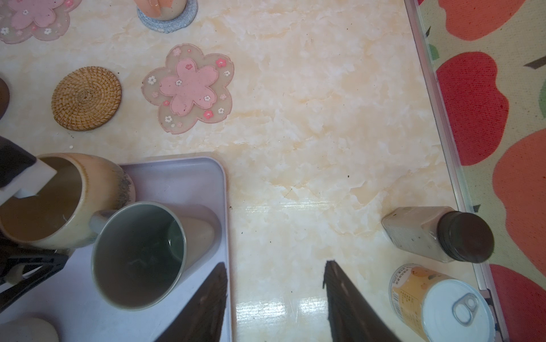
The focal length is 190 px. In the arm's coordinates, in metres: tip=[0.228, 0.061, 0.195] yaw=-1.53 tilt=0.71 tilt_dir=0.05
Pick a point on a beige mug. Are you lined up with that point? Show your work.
Beige mug: pixel (100, 183)
Going straight down, the gripper lands at: (275, 234)
Offset right in the picture ≈ -0.180 m
Offset up in the picture ≈ 0.055 m
Picture right, in the arm's axes = (cos(yaw), sin(yaw)) = (cos(-1.53), sin(-1.53)) = (0.041, -0.999)
Picture up, in the arm's axes = (-sin(yaw), cos(yaw)) = (0.999, 0.041)
Move = offset right × picture right + offset up × picture up = -0.180 × (0.041, -0.999) + 0.055 × (0.999, 0.041) = (0.048, 0.182) m
Target = tip + move = (0.228, 0.061) + (0.048, 0.182) = (0.276, 0.243) m
Distance to move = √(0.048² + 0.182²) = 0.188 m
Lined up (within 0.02 m)? 0.188 ≥ 0.02, so no
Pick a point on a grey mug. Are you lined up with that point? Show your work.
Grey mug: pixel (138, 254)
Going straight down, the gripper lands at: (275, 234)
Offset right in the picture ≈ -0.143 m
Offset up in the picture ≈ -0.011 m
Picture right, in the arm's axes = (cos(yaw), sin(yaw)) = (cos(-1.53), sin(-1.53)) = (0.041, -0.999)
Picture up, in the arm's axes = (-sin(yaw), cos(yaw)) = (0.999, 0.041)
Move = offset right × picture right + offset up × picture up = -0.143 × (0.041, -0.999) + (-0.011) × (0.999, 0.041) = (-0.017, 0.142) m
Target = tip + move = (0.228, 0.061) + (-0.017, 0.142) = (0.211, 0.203) m
Distance to move = √((-0.017)² + 0.142²) = 0.143 m
Lined up (within 0.02 m)? 0.143 ≥ 0.02, so no
